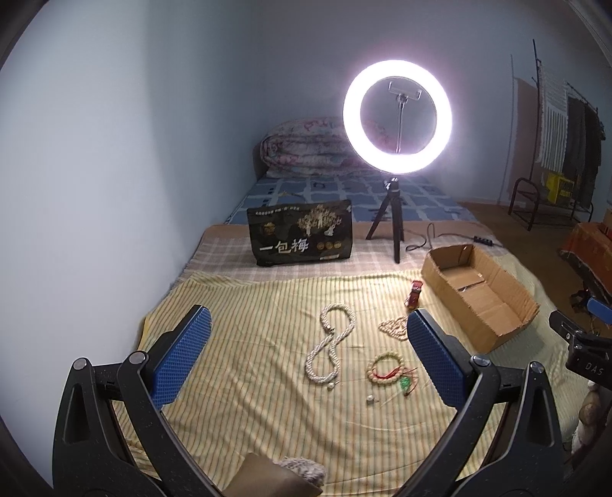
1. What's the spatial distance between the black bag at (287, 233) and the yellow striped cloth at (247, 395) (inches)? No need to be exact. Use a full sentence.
The straight-line distance between the black bag at (287, 233) and the yellow striped cloth at (247, 395) is 14 inches.
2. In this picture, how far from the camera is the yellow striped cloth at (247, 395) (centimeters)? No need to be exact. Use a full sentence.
The range from the camera to the yellow striped cloth at (247, 395) is 28 centimeters.
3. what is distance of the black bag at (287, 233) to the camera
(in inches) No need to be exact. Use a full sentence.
In camera coordinates, the black bag at (287, 233) has a depth of 21 inches.
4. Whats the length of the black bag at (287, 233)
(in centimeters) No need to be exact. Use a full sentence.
Along its longest axis, the black bag at (287, 233) measures 23 centimeters.
